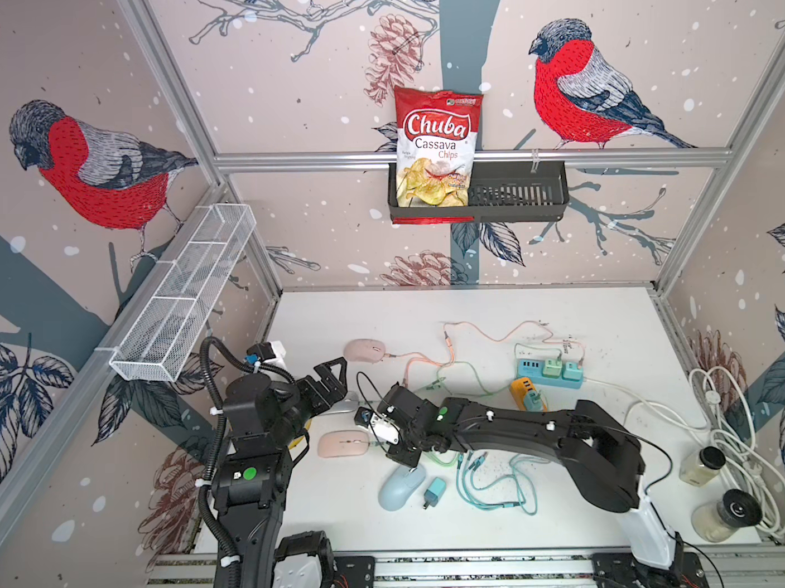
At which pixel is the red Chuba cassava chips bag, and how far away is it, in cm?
(434, 185), 88.4 cm
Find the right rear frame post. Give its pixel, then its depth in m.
(701, 215), 1.063 m
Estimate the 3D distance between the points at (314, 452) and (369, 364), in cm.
25.8
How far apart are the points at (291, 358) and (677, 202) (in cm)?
109.6
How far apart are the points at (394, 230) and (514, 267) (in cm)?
37.5
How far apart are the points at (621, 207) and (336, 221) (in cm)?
77.1
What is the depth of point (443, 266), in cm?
123.3
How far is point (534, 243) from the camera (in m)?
1.176
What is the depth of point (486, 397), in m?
0.996
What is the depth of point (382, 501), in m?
0.835
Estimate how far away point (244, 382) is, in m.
0.551
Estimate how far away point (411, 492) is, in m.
0.840
